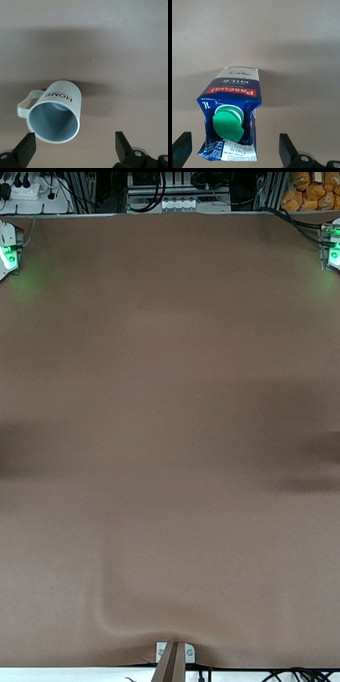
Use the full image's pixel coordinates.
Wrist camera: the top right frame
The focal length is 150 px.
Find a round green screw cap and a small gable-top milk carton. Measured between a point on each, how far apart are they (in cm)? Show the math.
Round green screw cap: pixel (229, 123), depth ≈ 14.6 cm
Small gable-top milk carton: pixel (233, 114), depth ≈ 14.5 cm
Offset across the image ≈ 1.0 cm
Depth offset = 14.6 − 14.5 = 0.1 cm
Distance = √(offset across the image² + depth offset²) = √(1.0² + 0.1²) = 1.0 cm
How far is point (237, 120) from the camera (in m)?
0.14
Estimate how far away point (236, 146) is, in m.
0.16
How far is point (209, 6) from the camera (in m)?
0.30
